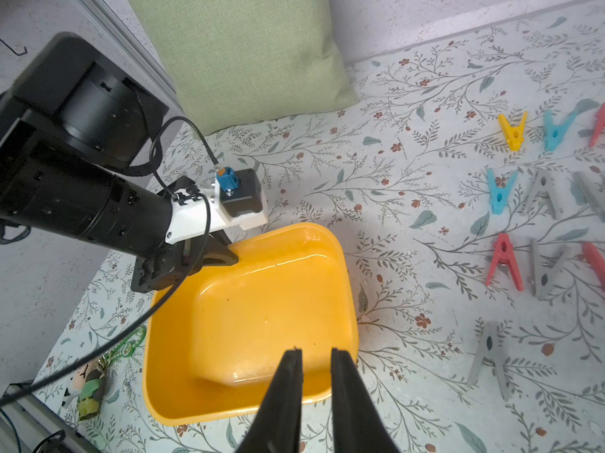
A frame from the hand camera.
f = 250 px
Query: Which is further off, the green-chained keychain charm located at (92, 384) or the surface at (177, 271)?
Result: the green-chained keychain charm located at (92, 384)
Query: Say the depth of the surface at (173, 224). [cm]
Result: approx. 24.6 cm
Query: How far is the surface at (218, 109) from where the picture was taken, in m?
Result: approx. 0.549 m
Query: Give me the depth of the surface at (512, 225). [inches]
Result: approx. 10.5 in
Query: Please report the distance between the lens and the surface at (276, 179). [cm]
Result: approx. 46.8 cm
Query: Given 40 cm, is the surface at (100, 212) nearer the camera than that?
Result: yep
